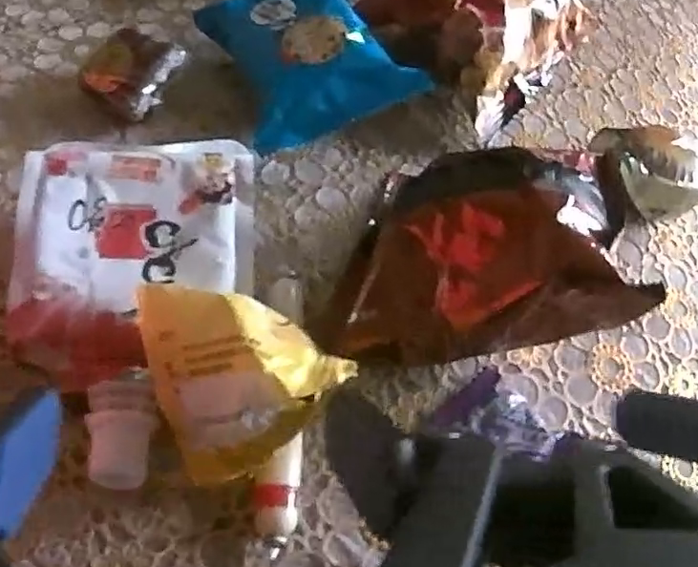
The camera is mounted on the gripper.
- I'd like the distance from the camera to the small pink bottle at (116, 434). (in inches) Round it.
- 7in
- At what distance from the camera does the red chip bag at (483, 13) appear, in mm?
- 271mm
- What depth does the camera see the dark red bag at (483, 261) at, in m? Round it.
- 0.20m
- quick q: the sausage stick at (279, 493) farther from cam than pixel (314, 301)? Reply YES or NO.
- NO
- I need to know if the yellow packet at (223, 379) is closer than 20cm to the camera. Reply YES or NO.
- YES
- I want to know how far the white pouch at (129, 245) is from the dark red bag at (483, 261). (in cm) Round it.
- 10cm
